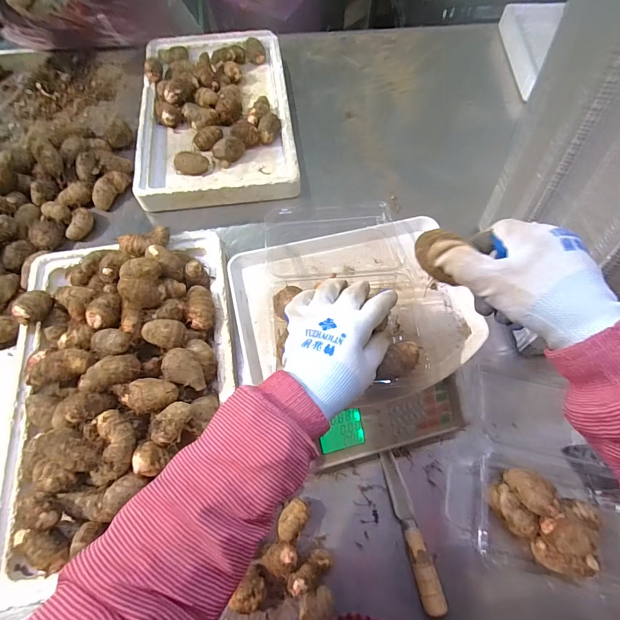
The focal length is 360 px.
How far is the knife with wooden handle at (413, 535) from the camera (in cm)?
45.4
